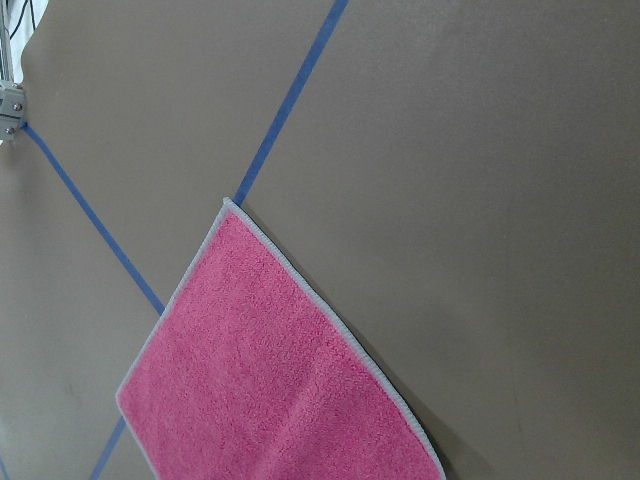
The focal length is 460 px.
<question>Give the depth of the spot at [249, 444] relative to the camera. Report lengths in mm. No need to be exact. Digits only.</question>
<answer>338</answer>
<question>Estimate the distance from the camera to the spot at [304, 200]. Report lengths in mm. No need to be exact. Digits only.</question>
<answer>316</answer>
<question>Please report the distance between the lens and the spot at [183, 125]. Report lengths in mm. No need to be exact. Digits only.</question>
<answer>392</answer>
